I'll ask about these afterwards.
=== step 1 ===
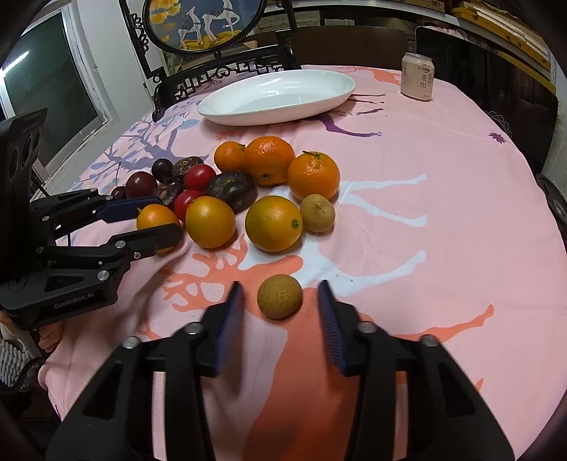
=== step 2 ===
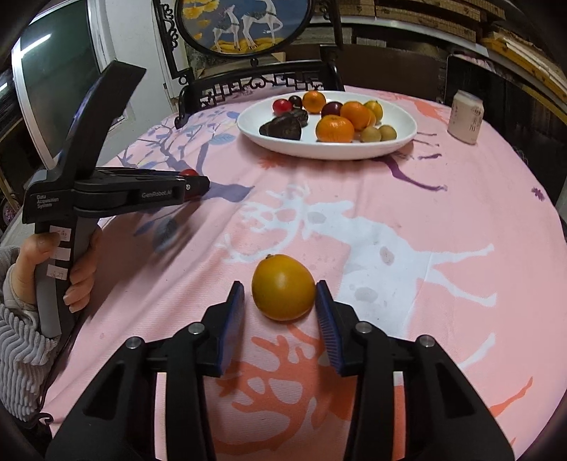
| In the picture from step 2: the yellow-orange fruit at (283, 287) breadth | 0.04 m |
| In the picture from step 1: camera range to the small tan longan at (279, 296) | 0.11 m |
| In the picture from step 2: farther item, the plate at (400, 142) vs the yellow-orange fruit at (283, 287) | The plate |
